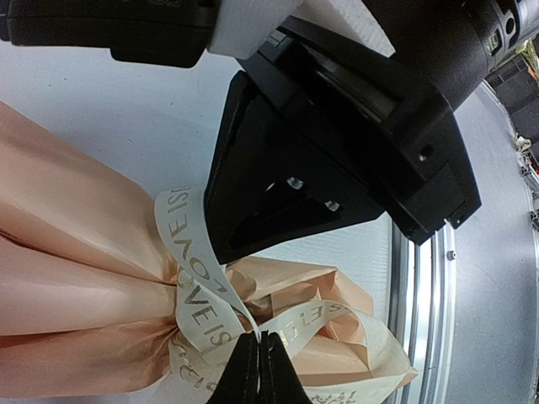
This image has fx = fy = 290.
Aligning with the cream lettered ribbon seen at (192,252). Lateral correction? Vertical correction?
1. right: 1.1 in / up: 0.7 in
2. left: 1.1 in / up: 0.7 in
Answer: 2.
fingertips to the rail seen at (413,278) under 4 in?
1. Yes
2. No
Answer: 2.
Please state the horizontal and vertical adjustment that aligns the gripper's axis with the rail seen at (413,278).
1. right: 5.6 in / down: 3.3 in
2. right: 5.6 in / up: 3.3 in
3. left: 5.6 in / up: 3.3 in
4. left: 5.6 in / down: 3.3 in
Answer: 1.
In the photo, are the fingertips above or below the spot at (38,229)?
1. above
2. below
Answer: 2.
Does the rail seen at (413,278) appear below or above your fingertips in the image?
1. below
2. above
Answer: 2.
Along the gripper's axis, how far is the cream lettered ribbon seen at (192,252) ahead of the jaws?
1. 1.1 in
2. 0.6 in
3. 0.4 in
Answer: 1.
